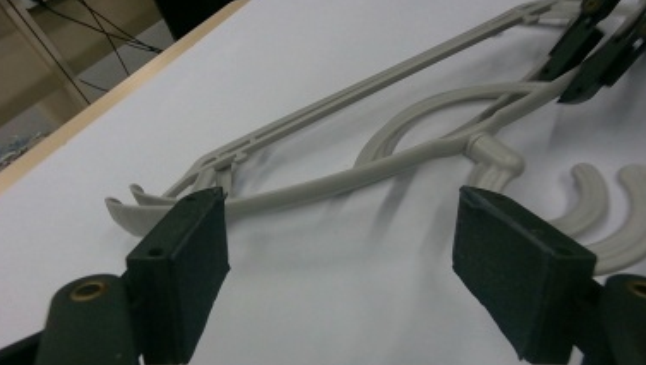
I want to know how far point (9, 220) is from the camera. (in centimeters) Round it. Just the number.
30
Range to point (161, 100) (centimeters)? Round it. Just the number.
39
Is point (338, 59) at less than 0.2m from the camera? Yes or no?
No.
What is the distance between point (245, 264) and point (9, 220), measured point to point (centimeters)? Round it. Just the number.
23
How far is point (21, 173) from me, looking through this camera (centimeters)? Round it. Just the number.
39
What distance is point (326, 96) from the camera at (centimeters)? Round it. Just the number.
32
